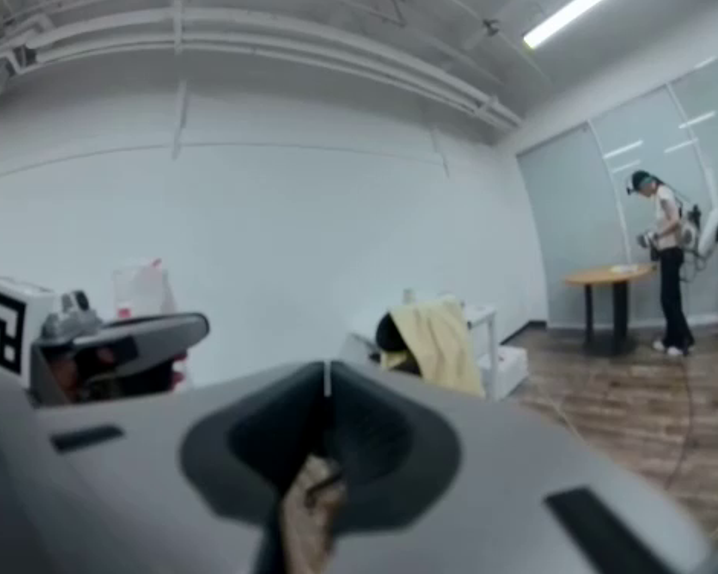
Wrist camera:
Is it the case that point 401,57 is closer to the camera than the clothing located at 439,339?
No.
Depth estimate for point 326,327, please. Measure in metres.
Around 1.554 metres.
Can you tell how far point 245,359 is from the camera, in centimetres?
Around 129.5 centimetres.
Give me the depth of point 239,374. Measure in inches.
Around 50.2 inches.
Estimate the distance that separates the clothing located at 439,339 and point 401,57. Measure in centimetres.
Around 202.8 centimetres.
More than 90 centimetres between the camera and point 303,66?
Yes.
